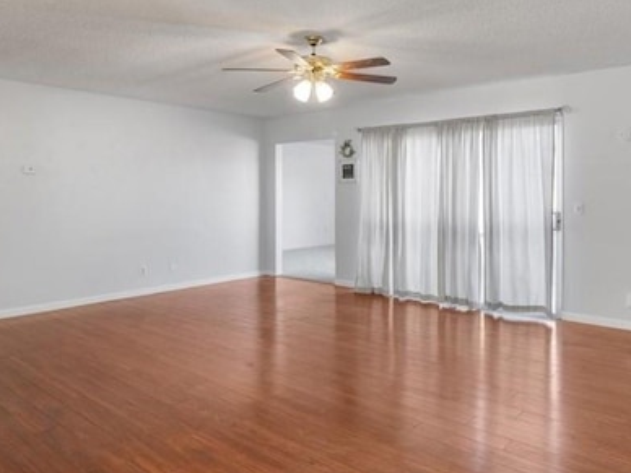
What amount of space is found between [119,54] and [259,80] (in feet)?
4.72

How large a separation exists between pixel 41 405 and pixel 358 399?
6.43 ft

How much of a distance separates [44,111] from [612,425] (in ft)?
20.0

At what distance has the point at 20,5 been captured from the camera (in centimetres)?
333

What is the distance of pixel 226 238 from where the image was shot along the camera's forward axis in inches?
301

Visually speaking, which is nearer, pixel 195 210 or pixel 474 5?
pixel 474 5

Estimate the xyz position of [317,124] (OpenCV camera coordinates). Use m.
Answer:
(0.05, -1.64, 7.20)

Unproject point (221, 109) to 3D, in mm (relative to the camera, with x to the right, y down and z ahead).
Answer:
(-1332, -1843, 7251)

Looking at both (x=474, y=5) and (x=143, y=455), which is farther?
(x=474, y=5)

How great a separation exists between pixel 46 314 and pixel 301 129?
4041mm

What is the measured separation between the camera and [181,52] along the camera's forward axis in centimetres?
433

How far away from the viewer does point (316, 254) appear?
10.4m

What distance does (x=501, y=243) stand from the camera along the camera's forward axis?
17.3 ft

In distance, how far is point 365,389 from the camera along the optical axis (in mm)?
3376

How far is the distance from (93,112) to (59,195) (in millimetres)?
1079

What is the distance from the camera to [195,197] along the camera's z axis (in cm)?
724

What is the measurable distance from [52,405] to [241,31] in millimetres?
2824

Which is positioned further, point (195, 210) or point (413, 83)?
point (195, 210)

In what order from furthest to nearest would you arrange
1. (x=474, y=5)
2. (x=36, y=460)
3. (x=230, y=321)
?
(x=230, y=321)
(x=474, y=5)
(x=36, y=460)

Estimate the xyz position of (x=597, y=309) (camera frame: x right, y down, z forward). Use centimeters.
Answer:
(279, 72, 479)

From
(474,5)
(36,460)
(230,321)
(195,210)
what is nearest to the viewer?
(36,460)

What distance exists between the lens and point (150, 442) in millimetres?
2755

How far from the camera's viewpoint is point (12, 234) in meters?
5.61
